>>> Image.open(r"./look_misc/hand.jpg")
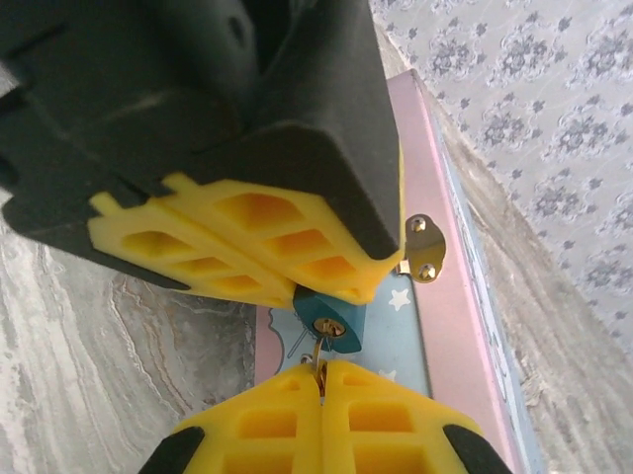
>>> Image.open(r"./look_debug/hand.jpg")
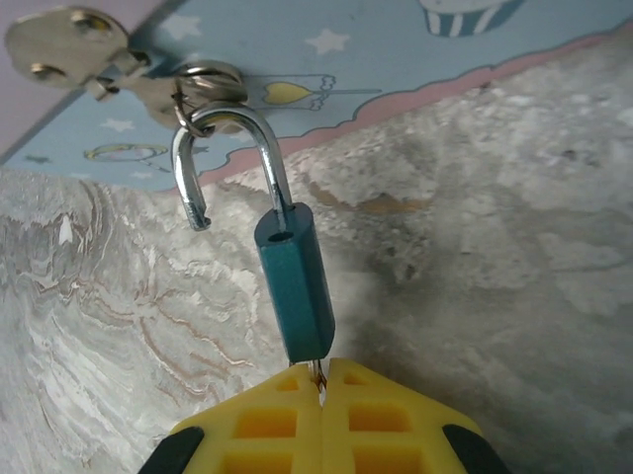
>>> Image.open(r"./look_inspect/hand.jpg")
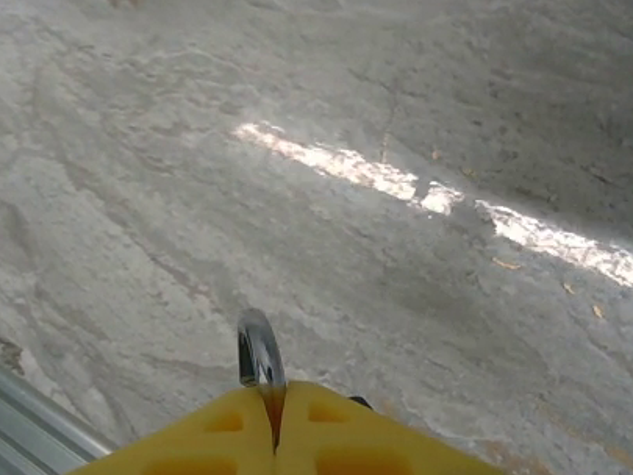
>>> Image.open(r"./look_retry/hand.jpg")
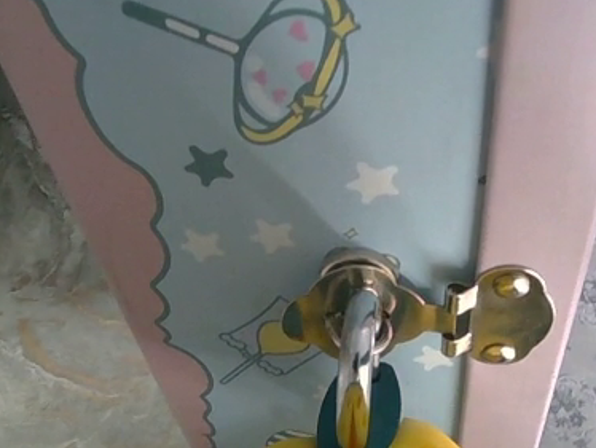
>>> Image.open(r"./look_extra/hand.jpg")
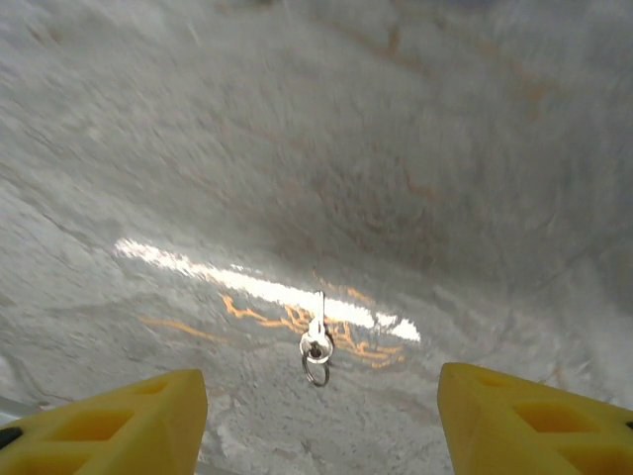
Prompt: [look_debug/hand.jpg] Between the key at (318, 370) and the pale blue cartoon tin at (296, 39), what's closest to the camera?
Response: pale blue cartoon tin

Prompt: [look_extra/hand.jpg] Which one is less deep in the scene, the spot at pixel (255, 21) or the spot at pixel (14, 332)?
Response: spot at pixel (255, 21)

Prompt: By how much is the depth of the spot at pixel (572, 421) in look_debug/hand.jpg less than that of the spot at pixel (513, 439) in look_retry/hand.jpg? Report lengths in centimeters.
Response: 4.6

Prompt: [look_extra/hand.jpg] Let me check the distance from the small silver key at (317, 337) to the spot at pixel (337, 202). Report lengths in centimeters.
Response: 5.7

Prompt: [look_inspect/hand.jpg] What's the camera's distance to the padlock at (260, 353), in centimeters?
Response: 9.7

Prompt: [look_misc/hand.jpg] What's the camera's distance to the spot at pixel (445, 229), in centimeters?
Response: 11.6

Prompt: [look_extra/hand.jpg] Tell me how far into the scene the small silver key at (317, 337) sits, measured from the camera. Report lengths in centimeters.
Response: 15.9

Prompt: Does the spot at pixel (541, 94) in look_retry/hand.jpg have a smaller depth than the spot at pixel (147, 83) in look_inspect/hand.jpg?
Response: Yes.

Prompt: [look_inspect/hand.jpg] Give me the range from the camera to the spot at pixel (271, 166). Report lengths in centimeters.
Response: 14.9

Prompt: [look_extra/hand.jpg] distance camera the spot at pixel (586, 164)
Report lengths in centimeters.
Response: 13.3

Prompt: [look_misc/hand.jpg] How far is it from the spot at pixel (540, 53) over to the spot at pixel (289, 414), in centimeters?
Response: 51.6

